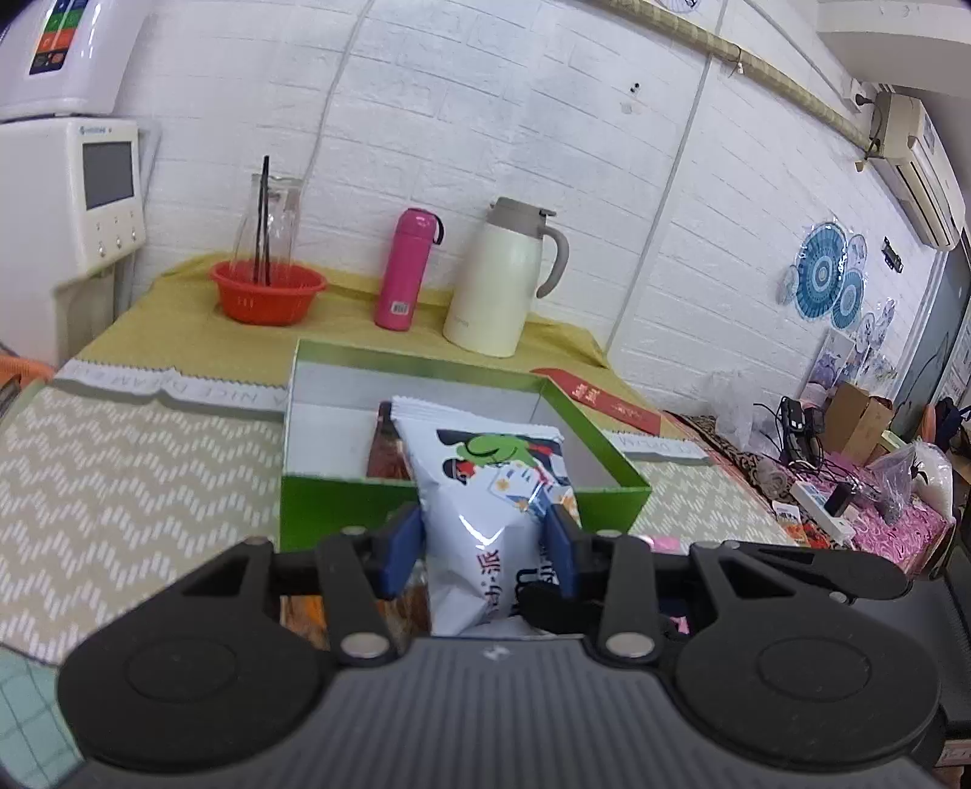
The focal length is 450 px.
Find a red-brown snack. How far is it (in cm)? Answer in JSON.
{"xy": [384, 453], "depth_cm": 36.3}
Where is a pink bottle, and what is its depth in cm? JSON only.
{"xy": [404, 270], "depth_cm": 68.2}
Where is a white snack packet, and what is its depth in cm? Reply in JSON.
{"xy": [486, 486], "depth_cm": 15.4}
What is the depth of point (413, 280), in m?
0.70
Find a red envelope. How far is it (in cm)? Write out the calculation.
Position in the image: (598, 398)
Edge pixels: (533, 369), (660, 427)
Size in the image = sqrt((660 - 533)^2 + (427 - 369)^2) = 140 px
Physical size: about 22.7 cm
Depth = focal length * physical size / size in the image = 450 * 22.7 / 140 = 73.0 cm
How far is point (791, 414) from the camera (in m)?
1.06
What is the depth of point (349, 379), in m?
0.43
